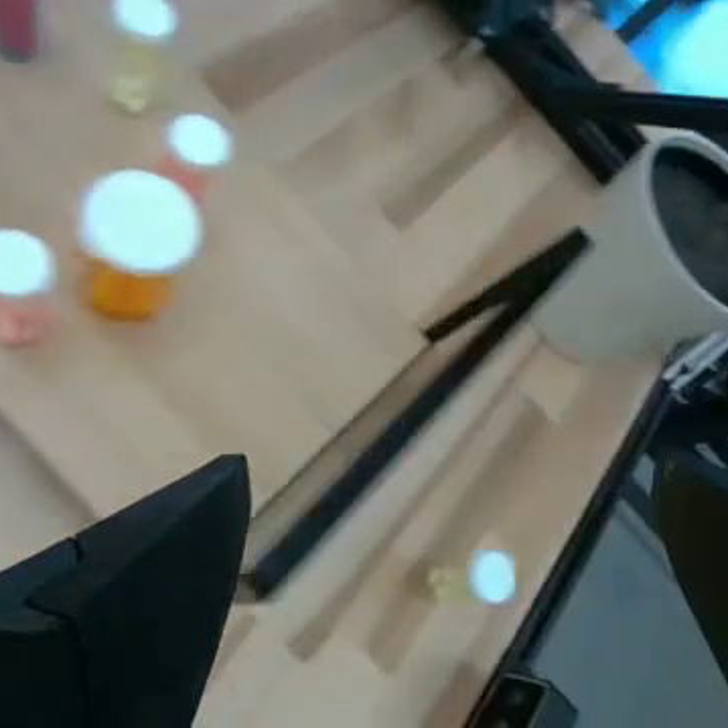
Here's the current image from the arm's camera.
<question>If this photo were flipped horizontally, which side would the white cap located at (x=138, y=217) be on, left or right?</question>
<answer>right</answer>
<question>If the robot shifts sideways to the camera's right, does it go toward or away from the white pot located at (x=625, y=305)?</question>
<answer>toward</answer>
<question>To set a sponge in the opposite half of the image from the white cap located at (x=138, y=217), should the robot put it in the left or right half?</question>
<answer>right</answer>
